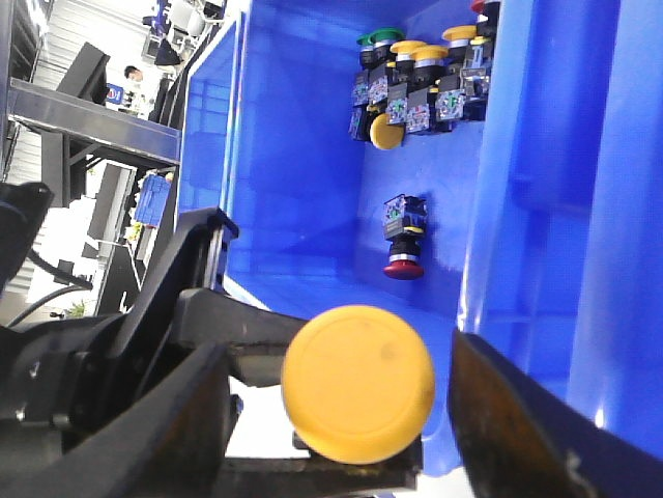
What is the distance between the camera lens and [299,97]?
618 mm

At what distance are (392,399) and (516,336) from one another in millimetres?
111

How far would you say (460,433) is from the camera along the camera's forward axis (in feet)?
0.363

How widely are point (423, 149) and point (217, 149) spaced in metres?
0.667

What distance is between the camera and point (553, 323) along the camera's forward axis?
0.666 ft

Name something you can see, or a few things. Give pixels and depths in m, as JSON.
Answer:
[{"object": "yellow cap", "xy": [357, 381], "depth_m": 0.102}, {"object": "dark red button", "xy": [402, 250], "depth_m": 0.514}]

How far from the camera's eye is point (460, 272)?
47.3cm

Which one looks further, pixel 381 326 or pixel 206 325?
pixel 206 325

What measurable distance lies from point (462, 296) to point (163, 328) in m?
0.109

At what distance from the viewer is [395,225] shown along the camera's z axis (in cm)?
52.3

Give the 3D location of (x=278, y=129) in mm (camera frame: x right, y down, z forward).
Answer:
(-69, -131, 612)

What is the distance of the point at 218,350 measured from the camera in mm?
109

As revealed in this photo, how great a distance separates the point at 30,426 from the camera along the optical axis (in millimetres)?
147

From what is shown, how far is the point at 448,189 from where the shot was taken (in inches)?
19.70

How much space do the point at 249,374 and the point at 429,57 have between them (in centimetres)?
40.8

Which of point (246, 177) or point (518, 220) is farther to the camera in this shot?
point (246, 177)

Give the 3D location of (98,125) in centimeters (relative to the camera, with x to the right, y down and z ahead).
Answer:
(-50.1, -24.0, 108.3)

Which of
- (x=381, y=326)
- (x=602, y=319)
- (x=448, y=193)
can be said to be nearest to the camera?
(x=381, y=326)
